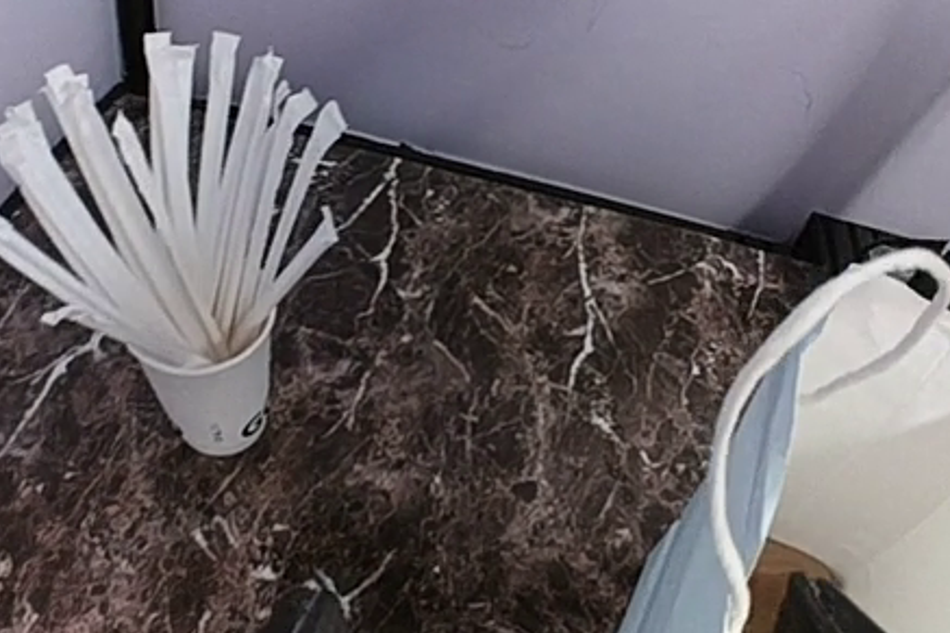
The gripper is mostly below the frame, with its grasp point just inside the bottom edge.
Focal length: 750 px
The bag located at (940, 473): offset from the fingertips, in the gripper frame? The gripper should go 17.7cm to the right, 13.5cm down and 16.6cm forward.
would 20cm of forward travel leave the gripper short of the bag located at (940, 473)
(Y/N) N
